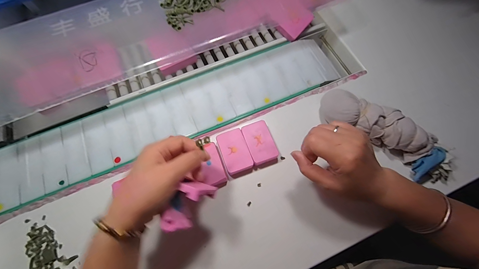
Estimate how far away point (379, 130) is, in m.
0.324
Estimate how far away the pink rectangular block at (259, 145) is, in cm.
36.9
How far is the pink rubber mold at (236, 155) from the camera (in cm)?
36.3
